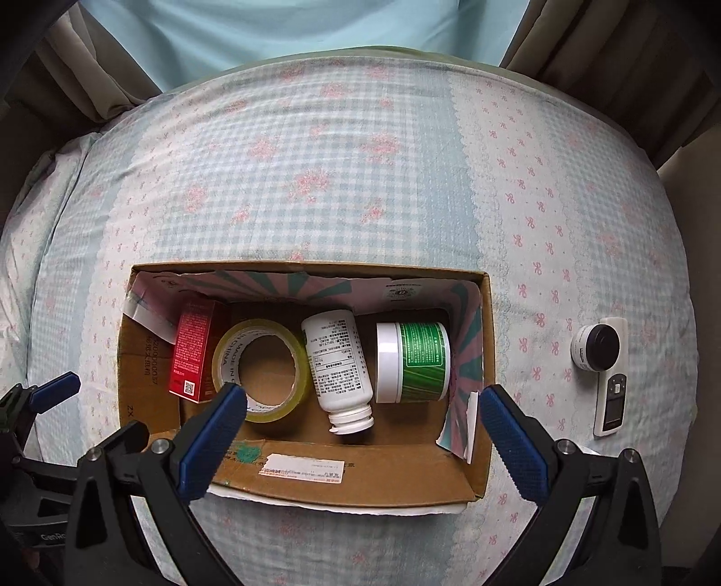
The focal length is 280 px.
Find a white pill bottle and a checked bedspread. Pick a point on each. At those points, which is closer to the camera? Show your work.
White pill bottle: pixel (338, 365), depth ≈ 22.6 cm
Checked bedspread: pixel (361, 180), depth ≈ 31.0 cm
Compare the depths: 22.6 < 31.0
Closer to the camera: white pill bottle
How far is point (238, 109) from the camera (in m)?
0.357
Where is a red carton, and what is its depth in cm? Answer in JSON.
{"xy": [194, 356], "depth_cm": 23.5}
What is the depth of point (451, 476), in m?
0.181
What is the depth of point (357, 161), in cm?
31.7
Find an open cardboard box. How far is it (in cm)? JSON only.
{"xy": [361, 478], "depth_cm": 18.4}
